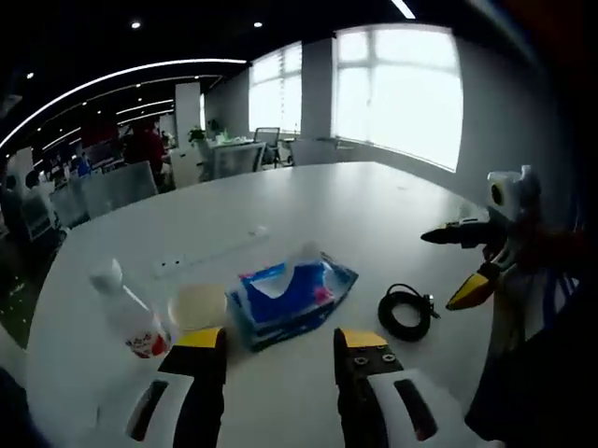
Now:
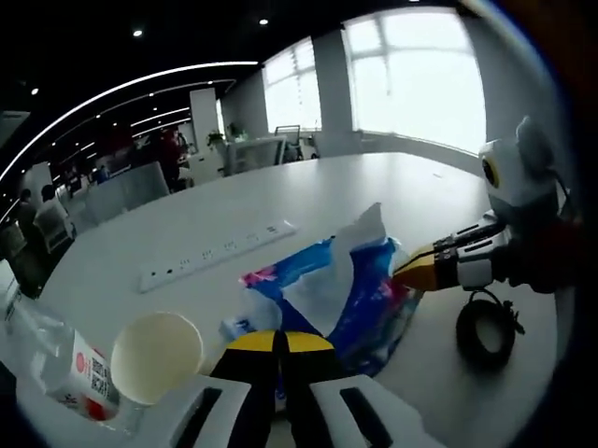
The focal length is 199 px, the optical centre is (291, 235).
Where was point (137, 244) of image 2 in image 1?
[139, 238]
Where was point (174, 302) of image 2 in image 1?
[185, 285]
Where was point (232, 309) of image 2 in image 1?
[231, 288]
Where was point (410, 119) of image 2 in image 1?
[387, 129]
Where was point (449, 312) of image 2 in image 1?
[382, 294]
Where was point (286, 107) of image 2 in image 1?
[268, 108]
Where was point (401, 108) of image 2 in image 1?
[379, 119]
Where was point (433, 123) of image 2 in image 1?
[408, 135]
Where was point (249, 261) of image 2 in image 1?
[240, 255]
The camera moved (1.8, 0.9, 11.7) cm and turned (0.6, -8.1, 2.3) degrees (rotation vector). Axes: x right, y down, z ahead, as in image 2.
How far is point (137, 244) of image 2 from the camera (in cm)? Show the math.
Same point in image 1: (139, 238)
Lens distortion: too large to triangulate
Estimated depth: about 40.0 cm
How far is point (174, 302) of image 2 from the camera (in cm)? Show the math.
Same point in image 1: (185, 285)
Lens distortion: too large to triangulate
Estimated depth: about 23.3 cm
